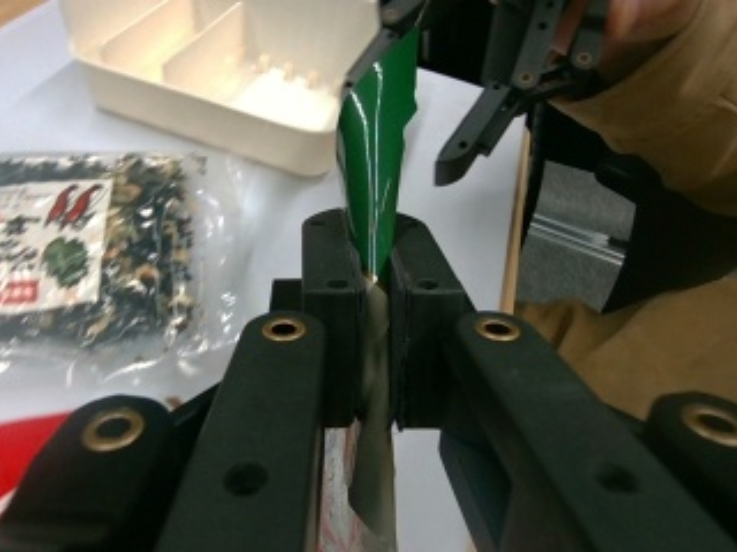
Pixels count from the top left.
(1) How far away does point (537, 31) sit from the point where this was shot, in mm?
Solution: That's 196 mm.
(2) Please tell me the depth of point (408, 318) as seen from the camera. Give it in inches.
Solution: About 3 in.
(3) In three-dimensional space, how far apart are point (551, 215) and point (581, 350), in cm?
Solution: The distance is about 124 cm.
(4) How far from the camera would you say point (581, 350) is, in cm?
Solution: Depth: 37 cm.
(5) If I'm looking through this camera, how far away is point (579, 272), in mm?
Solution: Roughly 1396 mm.
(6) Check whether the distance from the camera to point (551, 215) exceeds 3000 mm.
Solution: nope
